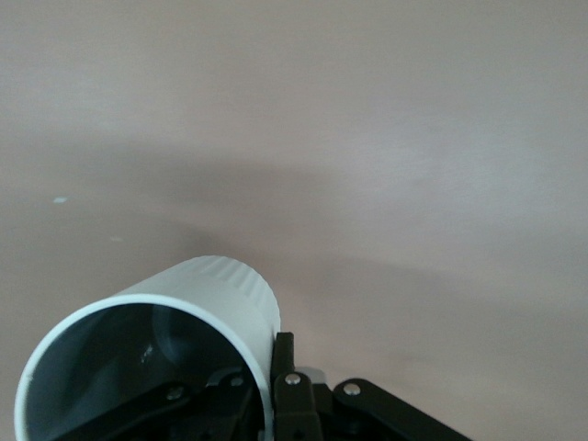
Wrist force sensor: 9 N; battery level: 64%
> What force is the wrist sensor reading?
The wrist force sensor reads 9 N.
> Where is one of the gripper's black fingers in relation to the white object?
inside it
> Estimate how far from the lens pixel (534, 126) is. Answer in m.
I'd say 0.281 m.
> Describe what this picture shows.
Black gripper fingers with visible screws are at the rim of a white, hollow, cylindrical container with a dark interior, above a plain, slightly shiny beige surface.
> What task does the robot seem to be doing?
gripping a hollow container by its wall
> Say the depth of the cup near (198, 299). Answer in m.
Approximately 0.128 m.
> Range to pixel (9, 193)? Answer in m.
0.323 m.
